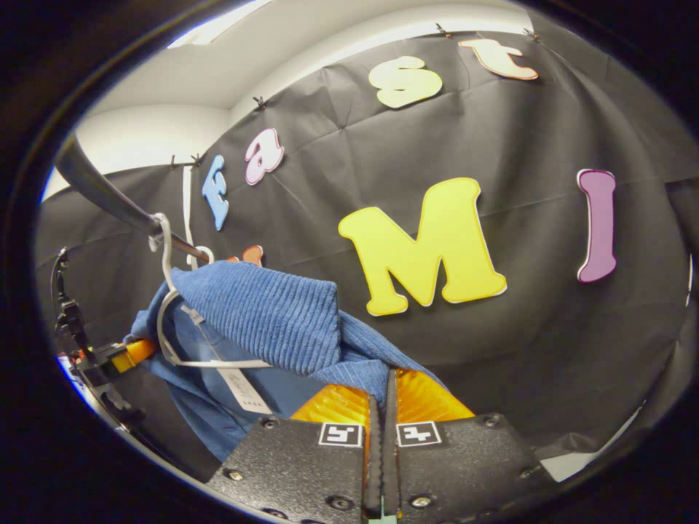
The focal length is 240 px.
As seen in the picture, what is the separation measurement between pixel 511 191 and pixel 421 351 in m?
0.500

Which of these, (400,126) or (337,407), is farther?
(400,126)

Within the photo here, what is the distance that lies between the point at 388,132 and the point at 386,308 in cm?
54.5

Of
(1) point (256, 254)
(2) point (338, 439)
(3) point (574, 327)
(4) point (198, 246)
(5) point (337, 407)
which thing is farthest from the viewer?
(4) point (198, 246)

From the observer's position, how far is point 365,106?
0.572m

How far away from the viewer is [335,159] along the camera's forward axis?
0.629 m

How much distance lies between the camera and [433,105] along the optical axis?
473mm

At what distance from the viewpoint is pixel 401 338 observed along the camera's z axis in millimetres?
564

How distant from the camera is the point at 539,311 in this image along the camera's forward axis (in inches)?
15.52

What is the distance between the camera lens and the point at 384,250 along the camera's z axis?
1.818ft

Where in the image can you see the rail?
(102, 197)

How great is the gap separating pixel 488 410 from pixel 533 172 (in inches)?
30.01

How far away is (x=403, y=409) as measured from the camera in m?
0.078

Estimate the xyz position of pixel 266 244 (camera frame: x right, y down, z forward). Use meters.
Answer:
(-0.294, -0.071, 0.780)

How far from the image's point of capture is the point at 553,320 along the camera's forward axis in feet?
1.243

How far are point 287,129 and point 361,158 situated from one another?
0.373 m

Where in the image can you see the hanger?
(162, 327)

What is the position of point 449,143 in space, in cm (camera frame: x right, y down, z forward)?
(23.5, -33.8, 46.6)
